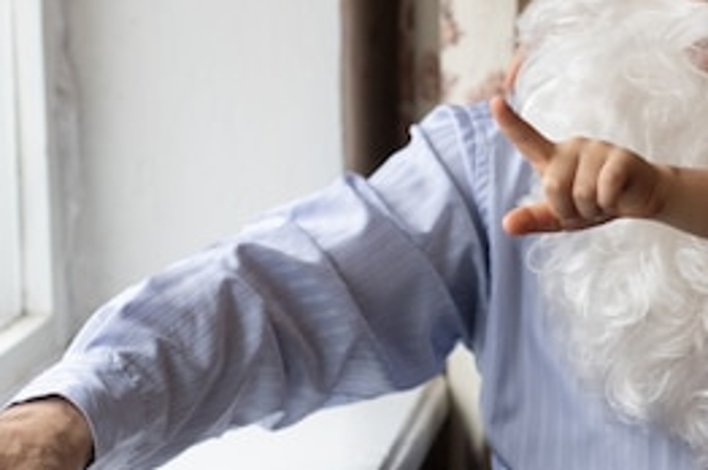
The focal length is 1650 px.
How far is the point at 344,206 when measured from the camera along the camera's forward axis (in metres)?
1.52

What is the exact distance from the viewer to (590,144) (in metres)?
1.03

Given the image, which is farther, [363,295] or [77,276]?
[77,276]

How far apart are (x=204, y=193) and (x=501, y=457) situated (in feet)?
1.50

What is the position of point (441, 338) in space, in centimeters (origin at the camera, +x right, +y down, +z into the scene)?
(8, 10, 159)

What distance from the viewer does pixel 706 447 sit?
142 centimetres

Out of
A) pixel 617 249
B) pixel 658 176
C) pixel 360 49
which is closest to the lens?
pixel 658 176

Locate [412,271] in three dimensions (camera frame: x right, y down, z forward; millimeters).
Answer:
(53, 33, 1521)

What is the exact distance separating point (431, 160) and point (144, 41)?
0.39m

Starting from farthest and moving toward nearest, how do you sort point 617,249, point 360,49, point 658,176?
point 360,49 → point 617,249 → point 658,176

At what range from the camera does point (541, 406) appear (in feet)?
5.06

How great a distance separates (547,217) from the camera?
41.6 inches

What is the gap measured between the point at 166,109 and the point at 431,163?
1.19 feet

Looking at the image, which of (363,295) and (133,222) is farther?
(133,222)

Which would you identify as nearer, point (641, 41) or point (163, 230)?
point (641, 41)

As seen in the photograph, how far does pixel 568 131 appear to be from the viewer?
1.50 meters

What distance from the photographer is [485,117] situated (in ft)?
5.14

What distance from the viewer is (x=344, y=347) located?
1.47 metres

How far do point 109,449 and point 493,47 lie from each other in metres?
0.63

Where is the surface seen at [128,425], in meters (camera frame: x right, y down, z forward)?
(-0.17, 0.14, 1.26)

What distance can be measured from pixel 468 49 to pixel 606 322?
0.36 metres

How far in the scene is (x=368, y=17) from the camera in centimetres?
177

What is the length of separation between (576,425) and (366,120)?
43 cm
